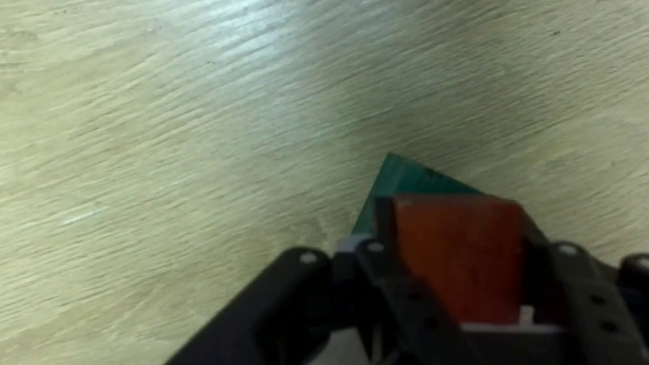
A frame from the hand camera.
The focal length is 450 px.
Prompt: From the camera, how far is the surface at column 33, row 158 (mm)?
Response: From the lens, the surface at column 33, row 158 is about 221 mm away.

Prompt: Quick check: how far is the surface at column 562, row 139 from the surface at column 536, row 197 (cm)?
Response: The direct distance between the surface at column 562, row 139 and the surface at column 536, row 197 works out to 3.3 cm.

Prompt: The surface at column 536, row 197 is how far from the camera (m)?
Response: The camera sees the surface at column 536, row 197 at a depth of 0.232 m.

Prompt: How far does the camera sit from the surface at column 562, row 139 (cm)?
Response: In camera coordinates, the surface at column 562, row 139 has a depth of 22.9 cm.

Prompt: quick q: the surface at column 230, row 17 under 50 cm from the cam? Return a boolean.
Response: True

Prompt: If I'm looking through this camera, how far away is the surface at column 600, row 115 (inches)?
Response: The surface at column 600, row 115 has a depth from the camera of 9.0 in.

